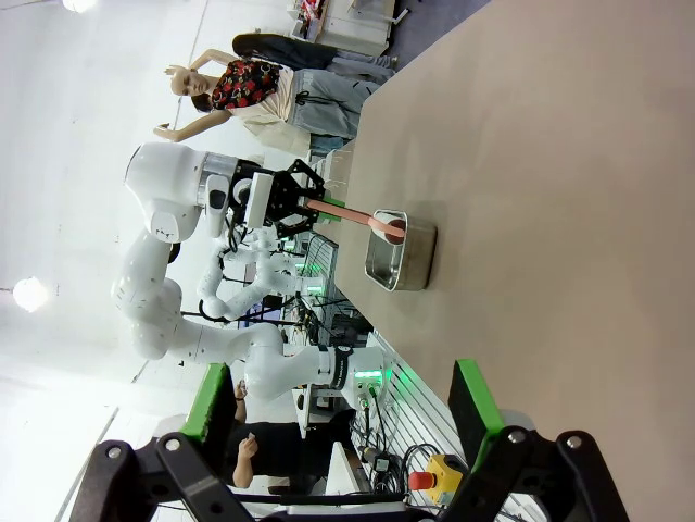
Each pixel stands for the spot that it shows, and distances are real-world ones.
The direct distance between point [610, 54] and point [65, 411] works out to 14.4 feet.
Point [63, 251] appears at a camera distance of 12.9 feet.
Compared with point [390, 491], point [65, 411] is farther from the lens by 6.7 feet.
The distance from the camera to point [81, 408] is 10.3 feet.
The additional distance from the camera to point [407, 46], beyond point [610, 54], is 11.0 feet.
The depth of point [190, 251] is 14.1 feet.
